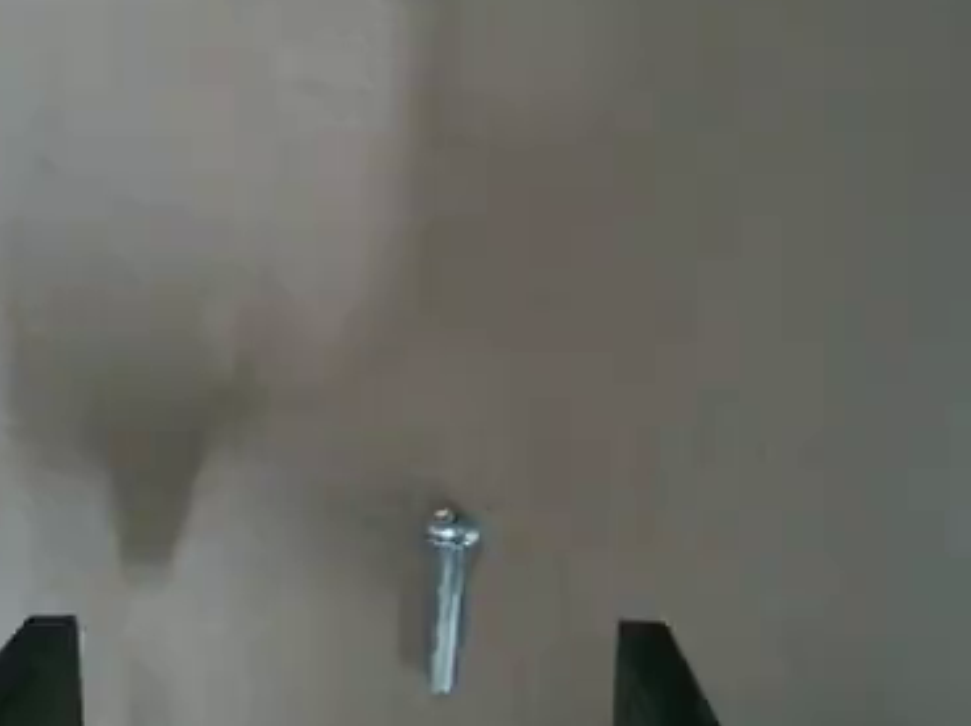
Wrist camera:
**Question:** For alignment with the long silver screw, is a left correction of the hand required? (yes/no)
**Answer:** no

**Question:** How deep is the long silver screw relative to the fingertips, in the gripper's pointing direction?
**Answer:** 1.5 centimetres

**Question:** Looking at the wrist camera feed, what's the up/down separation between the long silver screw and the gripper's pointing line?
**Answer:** up 1.3 centimetres

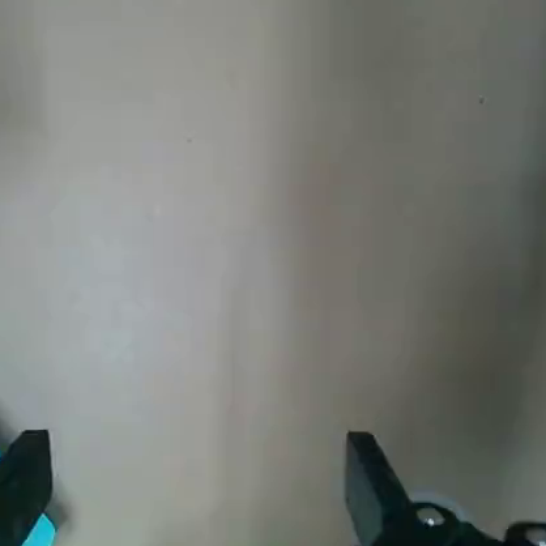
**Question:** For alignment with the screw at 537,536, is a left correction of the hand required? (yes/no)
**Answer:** no

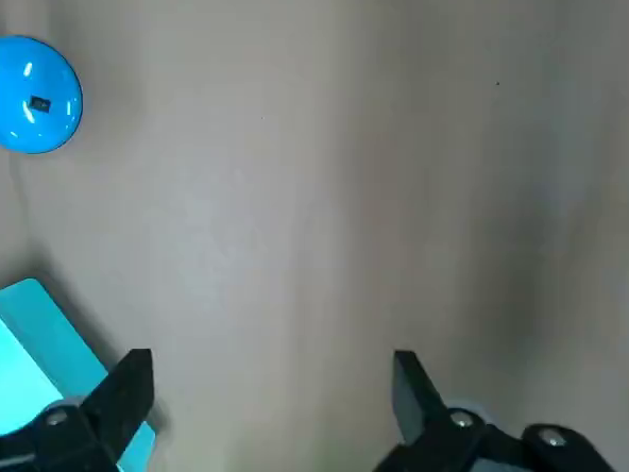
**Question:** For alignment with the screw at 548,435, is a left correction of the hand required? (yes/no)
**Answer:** no

